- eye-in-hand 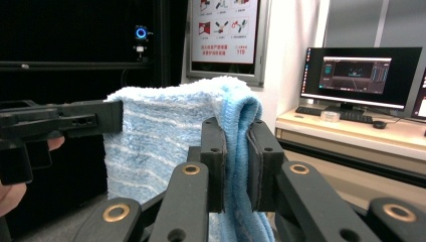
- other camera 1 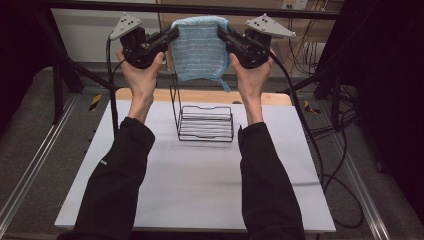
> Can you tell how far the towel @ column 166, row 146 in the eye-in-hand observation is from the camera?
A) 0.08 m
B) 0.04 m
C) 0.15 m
C
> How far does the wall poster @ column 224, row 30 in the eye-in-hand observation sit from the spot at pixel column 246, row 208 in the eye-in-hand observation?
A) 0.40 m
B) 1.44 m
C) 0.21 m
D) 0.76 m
B
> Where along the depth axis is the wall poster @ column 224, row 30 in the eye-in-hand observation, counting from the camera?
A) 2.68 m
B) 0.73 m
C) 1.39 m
C
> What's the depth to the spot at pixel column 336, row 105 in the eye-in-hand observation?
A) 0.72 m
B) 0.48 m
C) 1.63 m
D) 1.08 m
C
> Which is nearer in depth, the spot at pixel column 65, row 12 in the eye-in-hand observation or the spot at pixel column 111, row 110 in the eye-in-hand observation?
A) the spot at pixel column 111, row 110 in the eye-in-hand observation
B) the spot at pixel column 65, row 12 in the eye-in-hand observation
A
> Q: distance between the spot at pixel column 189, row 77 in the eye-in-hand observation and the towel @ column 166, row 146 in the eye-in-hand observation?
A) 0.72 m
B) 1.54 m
B
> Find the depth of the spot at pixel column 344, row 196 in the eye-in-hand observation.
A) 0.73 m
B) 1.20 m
B
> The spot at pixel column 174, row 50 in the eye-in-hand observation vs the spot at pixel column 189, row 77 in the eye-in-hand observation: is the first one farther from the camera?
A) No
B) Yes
A
